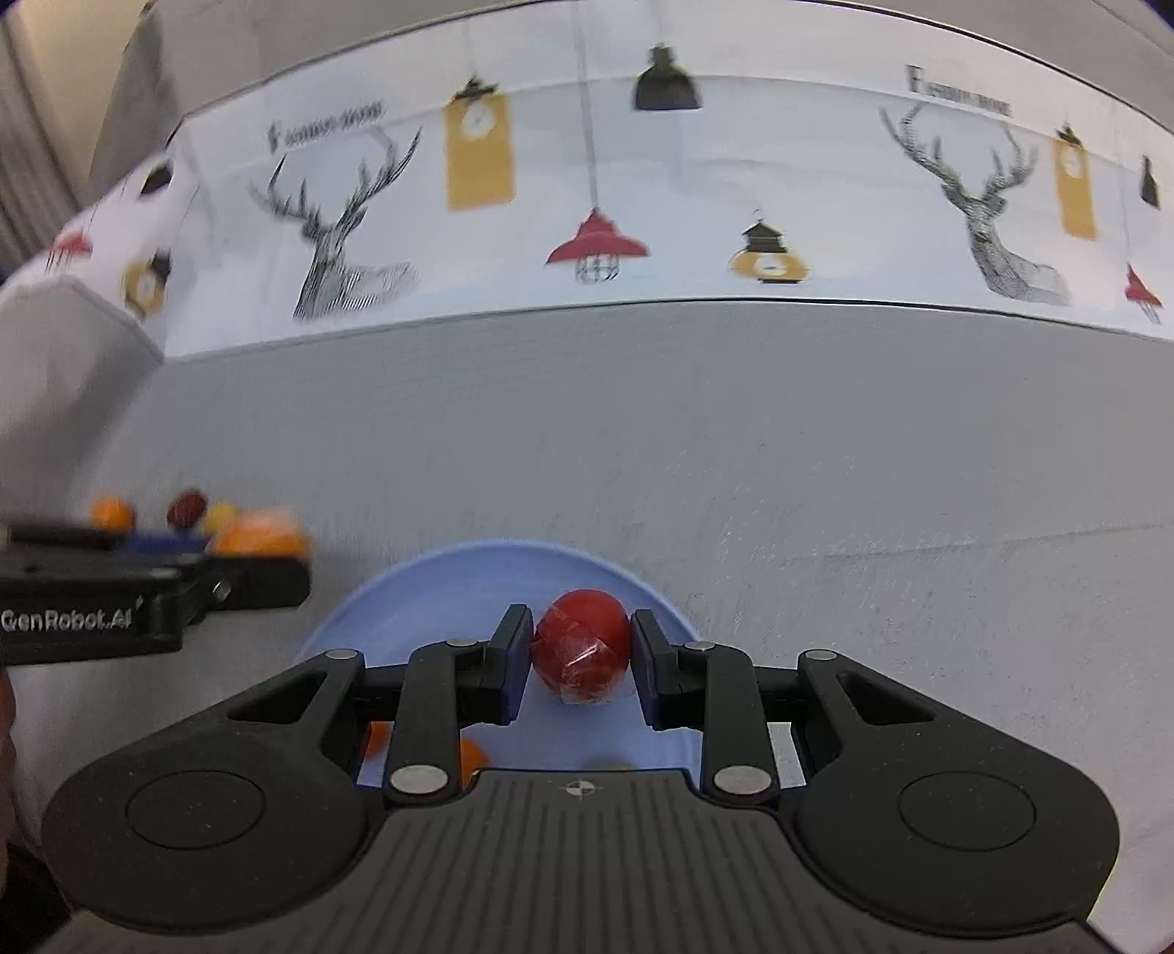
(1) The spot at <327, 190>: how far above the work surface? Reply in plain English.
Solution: It's 0.075 meters up.
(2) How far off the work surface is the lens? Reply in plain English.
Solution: The camera is at 0.238 meters.
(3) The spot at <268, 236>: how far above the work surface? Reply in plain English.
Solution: It's 0.050 meters up.
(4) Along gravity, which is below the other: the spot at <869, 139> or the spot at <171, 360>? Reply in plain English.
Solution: The spot at <171, 360> is lower.
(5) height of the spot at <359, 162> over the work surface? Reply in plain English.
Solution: Its height is 0.092 meters.
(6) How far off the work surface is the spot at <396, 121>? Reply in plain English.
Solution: Its height is 0.121 meters.
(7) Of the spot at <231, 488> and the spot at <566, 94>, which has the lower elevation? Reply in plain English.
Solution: The spot at <231, 488> is lower.
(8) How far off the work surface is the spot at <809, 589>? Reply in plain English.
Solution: It's 0.000 meters up.
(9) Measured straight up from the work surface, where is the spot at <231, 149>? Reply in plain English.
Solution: Its height is 0.154 meters.
